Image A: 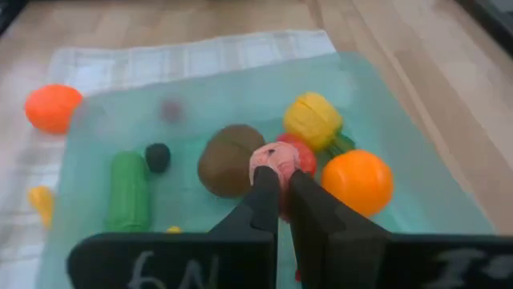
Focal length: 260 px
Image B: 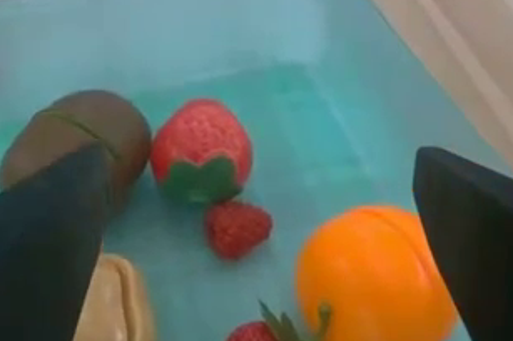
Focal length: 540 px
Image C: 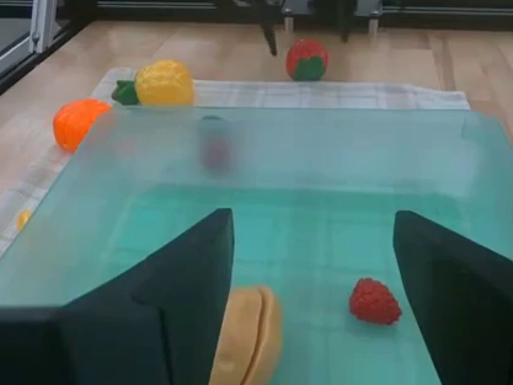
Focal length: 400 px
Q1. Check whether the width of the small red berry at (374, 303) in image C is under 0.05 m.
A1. yep

